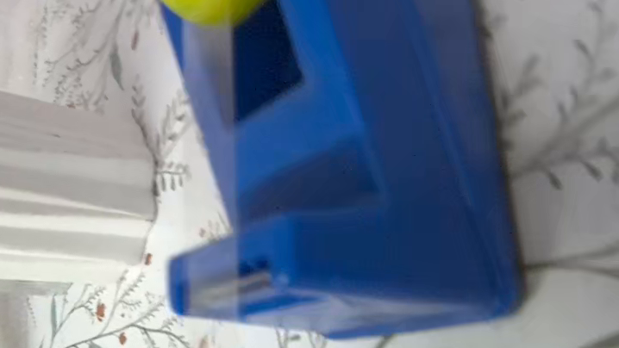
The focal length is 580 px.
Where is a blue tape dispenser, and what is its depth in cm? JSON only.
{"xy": [369, 96], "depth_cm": 11.7}
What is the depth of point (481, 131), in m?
0.13
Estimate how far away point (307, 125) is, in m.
0.12
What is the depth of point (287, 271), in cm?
10.2
